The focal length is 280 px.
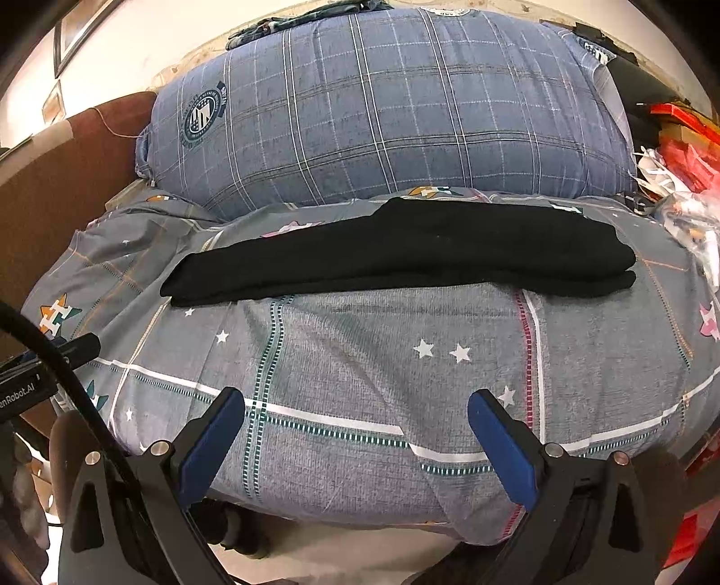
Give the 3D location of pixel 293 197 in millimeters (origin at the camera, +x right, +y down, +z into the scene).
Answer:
(-134, -241, 548)

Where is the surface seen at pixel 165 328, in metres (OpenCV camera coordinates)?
(-0.257, 0.026, 0.308)

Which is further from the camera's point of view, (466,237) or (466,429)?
(466,237)

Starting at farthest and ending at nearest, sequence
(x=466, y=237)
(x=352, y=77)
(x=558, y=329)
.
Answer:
(x=352, y=77) → (x=466, y=237) → (x=558, y=329)

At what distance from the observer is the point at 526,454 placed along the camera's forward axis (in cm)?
6.2

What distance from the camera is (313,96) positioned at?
436 millimetres

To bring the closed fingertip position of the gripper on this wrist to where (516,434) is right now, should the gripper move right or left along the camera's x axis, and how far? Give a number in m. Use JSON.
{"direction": "right", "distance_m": 0.051}

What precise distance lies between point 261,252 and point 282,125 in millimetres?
338

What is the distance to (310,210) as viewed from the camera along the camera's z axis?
1.642 ft

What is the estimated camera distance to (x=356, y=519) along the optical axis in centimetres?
17.1

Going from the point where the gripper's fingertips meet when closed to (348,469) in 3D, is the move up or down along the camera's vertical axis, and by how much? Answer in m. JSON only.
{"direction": "down", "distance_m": 0.078}

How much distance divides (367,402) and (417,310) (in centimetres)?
9.3

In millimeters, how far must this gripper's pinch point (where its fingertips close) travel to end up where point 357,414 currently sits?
80

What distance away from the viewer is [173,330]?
11.83 inches

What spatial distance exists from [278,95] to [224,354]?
0.535 meters

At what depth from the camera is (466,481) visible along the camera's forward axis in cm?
15.1

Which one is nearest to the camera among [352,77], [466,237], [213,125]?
[466,237]

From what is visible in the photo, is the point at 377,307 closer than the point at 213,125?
Yes

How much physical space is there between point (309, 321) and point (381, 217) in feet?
0.512

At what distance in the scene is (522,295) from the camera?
225 mm

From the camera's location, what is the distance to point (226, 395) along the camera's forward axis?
9.5cm

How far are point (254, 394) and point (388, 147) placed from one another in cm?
48.5

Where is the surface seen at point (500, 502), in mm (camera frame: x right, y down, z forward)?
(101, 135, 138)

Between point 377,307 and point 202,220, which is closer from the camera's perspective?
point 377,307

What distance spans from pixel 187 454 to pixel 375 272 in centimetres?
23.0

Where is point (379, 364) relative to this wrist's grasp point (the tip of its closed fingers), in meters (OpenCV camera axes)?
(0.018, 0.008, 0.090)

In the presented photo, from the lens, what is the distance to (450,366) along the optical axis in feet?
0.676
